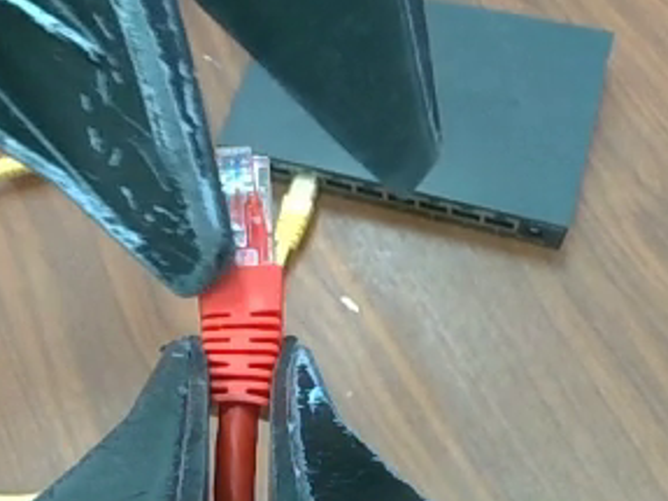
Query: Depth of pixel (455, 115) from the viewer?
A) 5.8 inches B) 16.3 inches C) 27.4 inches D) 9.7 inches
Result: B)
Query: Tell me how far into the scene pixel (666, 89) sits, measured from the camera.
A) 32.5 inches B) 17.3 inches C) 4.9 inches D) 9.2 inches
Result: B)
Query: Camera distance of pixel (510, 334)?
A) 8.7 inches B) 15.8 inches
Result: B)
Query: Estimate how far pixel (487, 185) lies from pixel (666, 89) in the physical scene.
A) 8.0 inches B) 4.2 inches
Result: B)
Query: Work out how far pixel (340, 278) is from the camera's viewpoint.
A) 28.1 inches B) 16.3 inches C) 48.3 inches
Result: B)
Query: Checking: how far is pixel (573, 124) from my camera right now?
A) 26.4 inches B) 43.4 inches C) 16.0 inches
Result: C)
